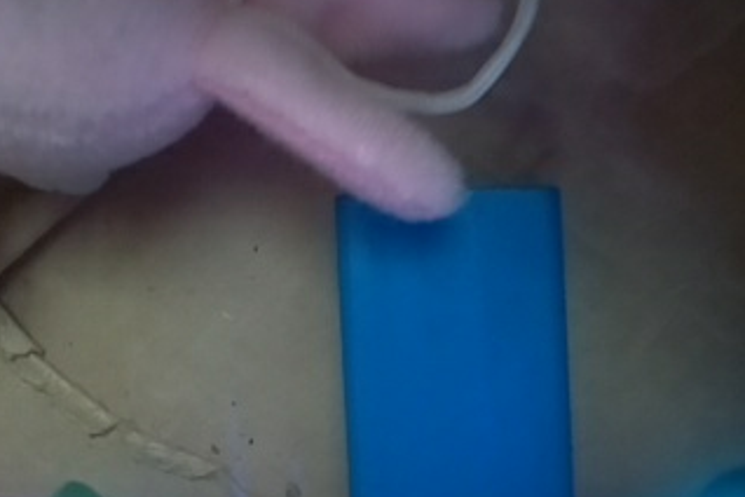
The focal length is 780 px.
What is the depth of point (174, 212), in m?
0.114
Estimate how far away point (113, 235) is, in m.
0.112
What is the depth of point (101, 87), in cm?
7.4
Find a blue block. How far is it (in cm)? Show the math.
Position in the image: (455, 303)
Edges: (346, 430), (569, 418)
Size in the image = sqrt((569 - 346)^2 + (430 - 418)^2) = 223 px
Actual size: about 2.9 cm
Distance = focal length * actual size / size in the image = 780 * 2.9 / 223 = 10.1 cm
